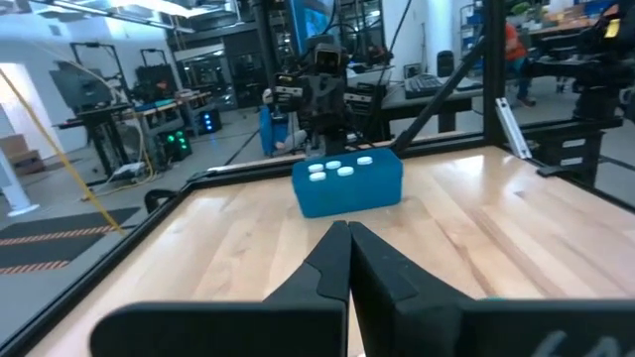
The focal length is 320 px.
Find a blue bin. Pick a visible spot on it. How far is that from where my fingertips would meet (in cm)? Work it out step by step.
Where the fingertips would meet: pixel (350, 237), depth ≈ 11.0 cm
Blue bin: pixel (367, 189), depth ≈ 52.0 cm
Forward = object depth - fingertip depth = 52.0 - 11.0 = 41.0 cm
Right of the fingertips ≈ 6.6 cm
Down from the fingertips ≈ -0.6 cm
Total distance = sqrt(forward^2 + right^2 + down^2) = sqrt(41.0^2 + 6.6^2 + (-0.6)^2) = 41.5 cm
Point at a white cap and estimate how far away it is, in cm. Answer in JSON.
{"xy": [344, 172], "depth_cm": 53.8}
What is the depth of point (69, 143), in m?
5.065
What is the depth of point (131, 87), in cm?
459.1
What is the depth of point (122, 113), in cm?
411.3
